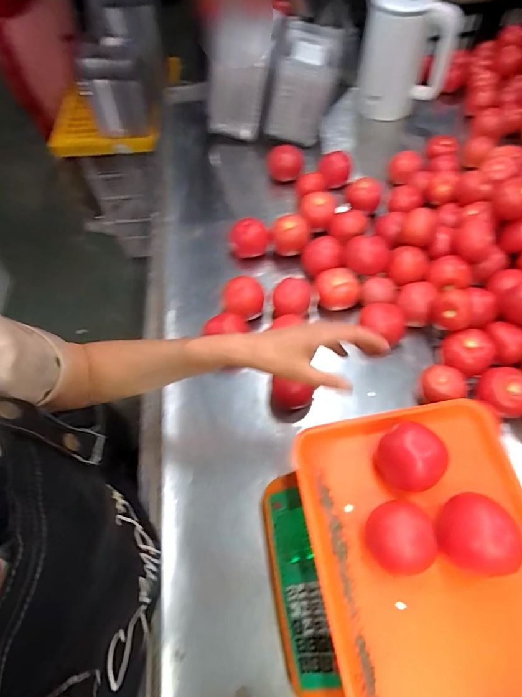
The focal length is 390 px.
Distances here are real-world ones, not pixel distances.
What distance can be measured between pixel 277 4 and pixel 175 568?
68.41 inches

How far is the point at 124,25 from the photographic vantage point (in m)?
1.272

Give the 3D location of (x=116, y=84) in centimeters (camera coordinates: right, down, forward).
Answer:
(-44.3, -81.0, 121.9)

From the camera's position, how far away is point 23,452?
256 millimetres

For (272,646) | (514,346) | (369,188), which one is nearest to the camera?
(272,646)

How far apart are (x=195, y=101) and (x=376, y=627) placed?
3.956ft

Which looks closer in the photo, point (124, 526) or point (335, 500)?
point (124, 526)

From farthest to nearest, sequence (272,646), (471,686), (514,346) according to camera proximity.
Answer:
(514,346), (272,646), (471,686)

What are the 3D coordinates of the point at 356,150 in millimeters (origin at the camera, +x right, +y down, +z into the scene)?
(236, -487, 956)

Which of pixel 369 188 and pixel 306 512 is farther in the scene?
pixel 369 188

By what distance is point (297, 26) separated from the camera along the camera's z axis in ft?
2.804

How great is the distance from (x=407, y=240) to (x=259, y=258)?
0.271 metres

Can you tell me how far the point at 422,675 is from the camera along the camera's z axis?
0.340 metres

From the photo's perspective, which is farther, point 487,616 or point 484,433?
point 484,433

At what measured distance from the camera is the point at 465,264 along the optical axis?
643mm

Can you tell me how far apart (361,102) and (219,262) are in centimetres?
60.2

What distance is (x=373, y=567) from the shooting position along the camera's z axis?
38.4cm

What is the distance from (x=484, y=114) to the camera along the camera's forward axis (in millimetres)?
870

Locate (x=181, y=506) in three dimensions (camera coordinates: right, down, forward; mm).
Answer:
(-109, 218, 529)

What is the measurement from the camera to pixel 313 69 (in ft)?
2.633

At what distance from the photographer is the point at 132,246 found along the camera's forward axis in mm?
1902

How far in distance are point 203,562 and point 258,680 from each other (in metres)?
0.142

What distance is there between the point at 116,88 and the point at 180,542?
1.329 meters
